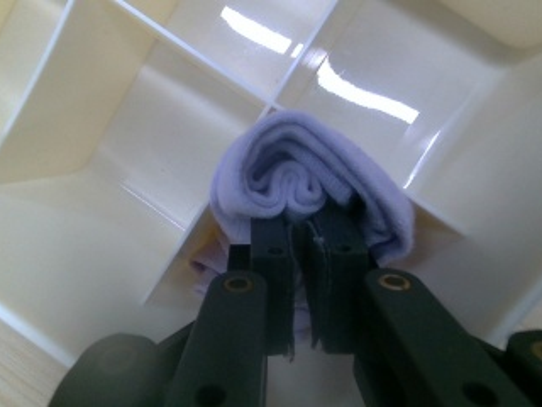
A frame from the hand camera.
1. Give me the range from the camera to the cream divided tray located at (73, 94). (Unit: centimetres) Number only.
11.1
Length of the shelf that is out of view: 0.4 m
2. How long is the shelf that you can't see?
0.4 m
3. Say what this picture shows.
It shows a dark gripper at a rolled lavender fabric item over a cream container with dividers.
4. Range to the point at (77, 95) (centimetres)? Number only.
11.3
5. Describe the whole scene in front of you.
My dark gripper is reaching down from the bottom of the view and its jaws are at a rolled piece of light purple fabric. Below it is a glossy cream container split into compartments by thin walls. Bright reflections show on the container, and a pale surface is visible at the edges.
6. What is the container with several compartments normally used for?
Sorting and storing small items
